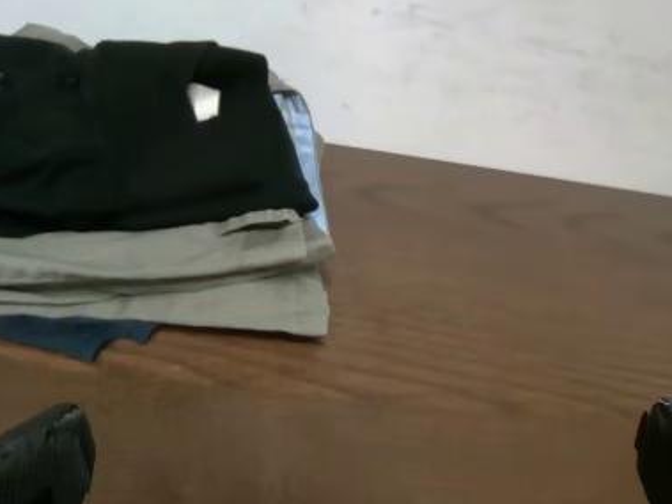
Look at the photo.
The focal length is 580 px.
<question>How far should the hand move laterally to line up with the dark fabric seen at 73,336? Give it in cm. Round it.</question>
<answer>left: 16</answer>
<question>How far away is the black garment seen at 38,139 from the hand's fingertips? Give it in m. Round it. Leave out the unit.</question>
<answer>0.30</answer>
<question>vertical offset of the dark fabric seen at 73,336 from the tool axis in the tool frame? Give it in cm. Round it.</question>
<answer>down: 12</answer>
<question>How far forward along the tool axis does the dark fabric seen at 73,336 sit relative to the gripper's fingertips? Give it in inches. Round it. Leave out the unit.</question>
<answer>7</answer>
